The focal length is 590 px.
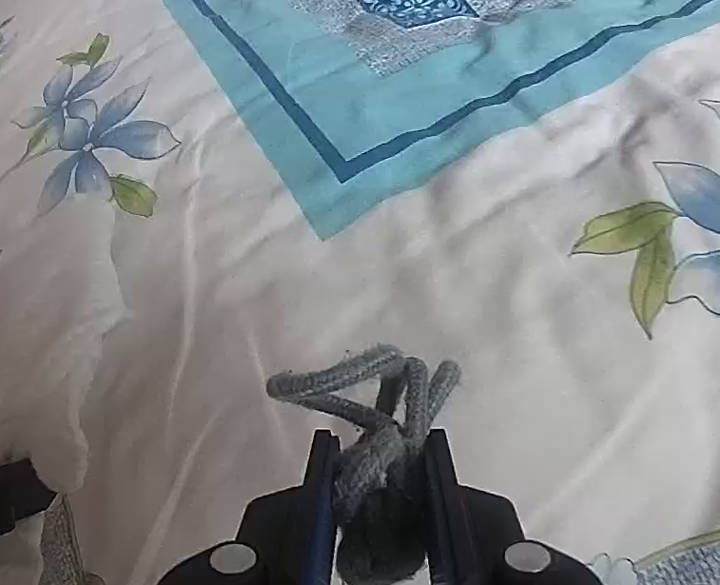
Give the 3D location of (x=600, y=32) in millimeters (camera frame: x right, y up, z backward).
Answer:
(161, 177, -345)

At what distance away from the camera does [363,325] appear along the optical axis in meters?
0.257

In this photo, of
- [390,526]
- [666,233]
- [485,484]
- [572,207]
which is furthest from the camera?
[572,207]

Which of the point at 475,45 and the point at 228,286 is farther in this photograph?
the point at 475,45

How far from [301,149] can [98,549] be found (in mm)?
237

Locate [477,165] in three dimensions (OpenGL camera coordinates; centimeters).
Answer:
(6.1, 6.6, -29.5)

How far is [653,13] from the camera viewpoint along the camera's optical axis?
35.6 centimetres

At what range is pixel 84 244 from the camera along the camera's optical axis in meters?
0.340

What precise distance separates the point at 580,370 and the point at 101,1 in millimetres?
595

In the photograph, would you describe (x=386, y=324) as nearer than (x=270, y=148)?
Yes

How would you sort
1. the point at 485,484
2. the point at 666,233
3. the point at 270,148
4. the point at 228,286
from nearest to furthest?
the point at 485,484
the point at 666,233
the point at 228,286
the point at 270,148

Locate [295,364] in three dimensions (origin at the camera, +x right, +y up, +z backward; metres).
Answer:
(-0.028, -0.032, -0.255)

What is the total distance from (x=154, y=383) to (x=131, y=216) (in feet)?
0.413

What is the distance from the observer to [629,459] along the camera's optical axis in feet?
0.672

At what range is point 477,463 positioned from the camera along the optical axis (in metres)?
0.211

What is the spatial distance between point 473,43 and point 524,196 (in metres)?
0.148

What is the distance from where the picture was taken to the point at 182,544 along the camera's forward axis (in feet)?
0.730

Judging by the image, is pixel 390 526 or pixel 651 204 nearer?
pixel 390 526

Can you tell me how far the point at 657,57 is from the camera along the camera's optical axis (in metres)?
0.320

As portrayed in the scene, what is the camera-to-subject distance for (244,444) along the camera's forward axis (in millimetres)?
238

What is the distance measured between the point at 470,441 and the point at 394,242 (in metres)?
0.106

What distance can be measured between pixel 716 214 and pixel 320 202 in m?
0.202

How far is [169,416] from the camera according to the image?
25.3cm
